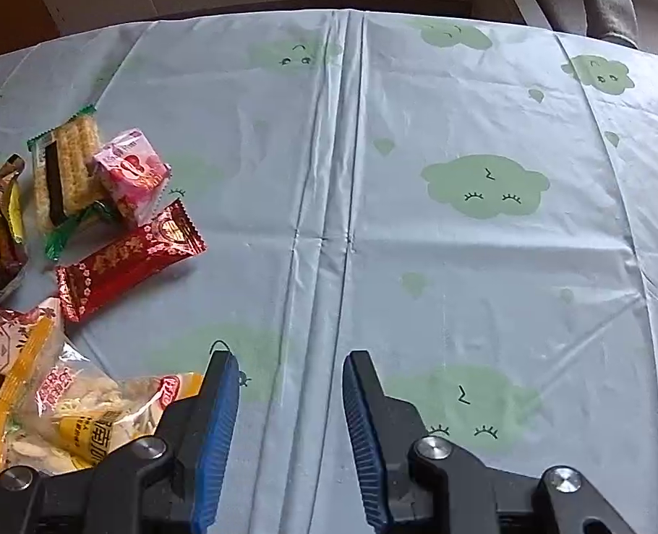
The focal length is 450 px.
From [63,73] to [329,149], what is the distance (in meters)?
0.276

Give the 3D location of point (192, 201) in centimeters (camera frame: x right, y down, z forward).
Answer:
(-7.5, -3.6, 23.7)

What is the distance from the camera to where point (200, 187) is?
0.793ft

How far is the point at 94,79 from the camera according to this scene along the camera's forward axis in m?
0.315

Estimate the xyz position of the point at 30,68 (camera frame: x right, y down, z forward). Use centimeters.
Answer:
(-29.9, -20.0, 34.3)

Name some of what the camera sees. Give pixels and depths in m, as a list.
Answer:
- desk (445, 261): 0.210 m

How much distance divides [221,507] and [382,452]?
0.120 meters

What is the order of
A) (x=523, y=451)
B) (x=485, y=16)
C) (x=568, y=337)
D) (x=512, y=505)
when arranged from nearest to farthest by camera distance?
(x=512, y=505) < (x=523, y=451) < (x=568, y=337) < (x=485, y=16)

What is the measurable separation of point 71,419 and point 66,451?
0.044 feet

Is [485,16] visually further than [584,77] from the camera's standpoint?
Yes

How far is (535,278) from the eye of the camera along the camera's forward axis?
0.201m

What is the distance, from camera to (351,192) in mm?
232

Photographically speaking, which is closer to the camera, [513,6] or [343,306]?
[343,306]

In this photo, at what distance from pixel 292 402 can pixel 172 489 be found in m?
0.115

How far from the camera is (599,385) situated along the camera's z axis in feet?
0.564

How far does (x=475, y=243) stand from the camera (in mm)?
213

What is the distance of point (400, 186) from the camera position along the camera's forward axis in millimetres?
232

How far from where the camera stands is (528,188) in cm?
22.5
